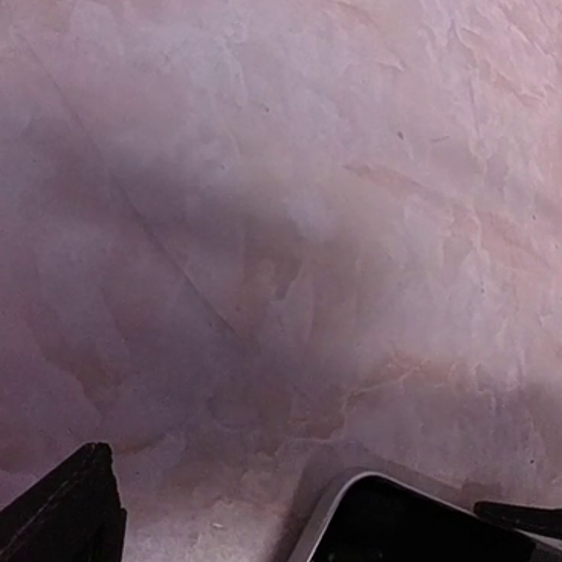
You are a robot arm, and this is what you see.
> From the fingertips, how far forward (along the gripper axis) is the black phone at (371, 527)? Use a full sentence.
Projected onto the approach axis, the distance from the fingertips to the black phone at (371, 527) comes to 0.023 m.
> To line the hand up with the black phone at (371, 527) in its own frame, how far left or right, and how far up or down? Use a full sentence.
The in-plane displacement from the gripper axis to the black phone at (371, 527) amounts to 0.009 m to the right and 0.060 m down.
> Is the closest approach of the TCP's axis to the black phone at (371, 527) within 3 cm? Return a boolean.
False
